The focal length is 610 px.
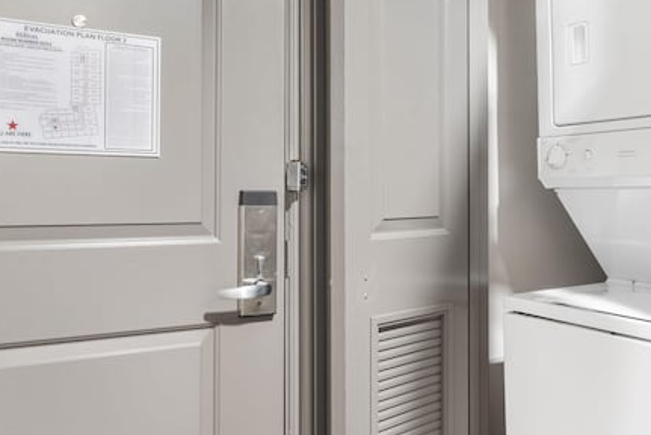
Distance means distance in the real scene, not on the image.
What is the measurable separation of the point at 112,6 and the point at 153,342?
0.67m

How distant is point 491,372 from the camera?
169cm

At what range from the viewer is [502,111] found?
5.42ft

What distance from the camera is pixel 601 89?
4.27 ft

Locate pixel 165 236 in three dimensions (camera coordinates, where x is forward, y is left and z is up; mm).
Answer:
(1258, 326, -37)

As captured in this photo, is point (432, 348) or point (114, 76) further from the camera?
point (432, 348)

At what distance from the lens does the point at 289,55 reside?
135 centimetres

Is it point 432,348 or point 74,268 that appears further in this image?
point 432,348

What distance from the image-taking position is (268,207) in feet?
4.40

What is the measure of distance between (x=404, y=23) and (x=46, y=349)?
3.33 ft

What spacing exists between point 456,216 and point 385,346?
0.38 m

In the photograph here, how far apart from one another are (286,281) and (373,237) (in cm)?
22

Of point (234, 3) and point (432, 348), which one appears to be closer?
point (234, 3)

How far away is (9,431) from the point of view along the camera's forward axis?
3.71 feet

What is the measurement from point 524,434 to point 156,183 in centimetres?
95

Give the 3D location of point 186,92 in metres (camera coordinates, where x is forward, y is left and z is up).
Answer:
(1.25, 0.29, 0.26)

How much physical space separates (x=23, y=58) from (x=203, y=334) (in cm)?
64

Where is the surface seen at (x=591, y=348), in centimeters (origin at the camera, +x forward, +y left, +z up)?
(119, -52, -25)

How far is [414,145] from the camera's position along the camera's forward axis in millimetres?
1430

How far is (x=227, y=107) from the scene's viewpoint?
1.28 metres

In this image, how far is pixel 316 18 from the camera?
4.49ft
